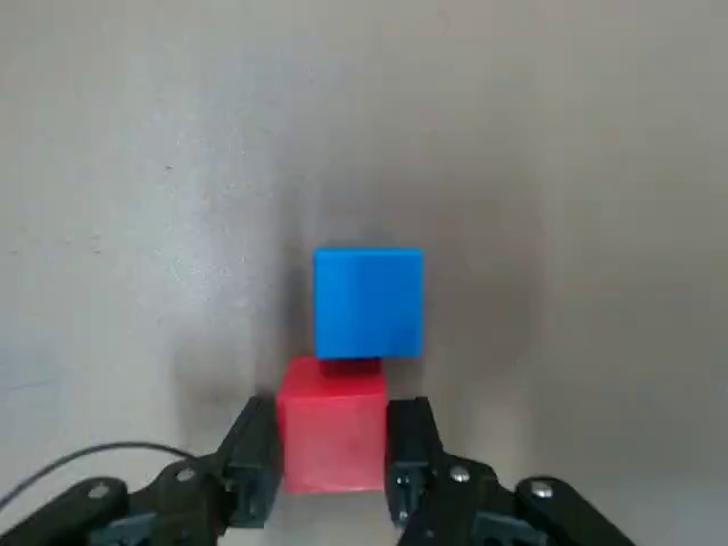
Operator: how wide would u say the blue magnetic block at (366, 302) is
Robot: 3 cm
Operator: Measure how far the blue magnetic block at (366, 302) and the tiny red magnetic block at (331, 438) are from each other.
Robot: 4 cm
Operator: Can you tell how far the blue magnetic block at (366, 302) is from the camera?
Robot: 14 cm
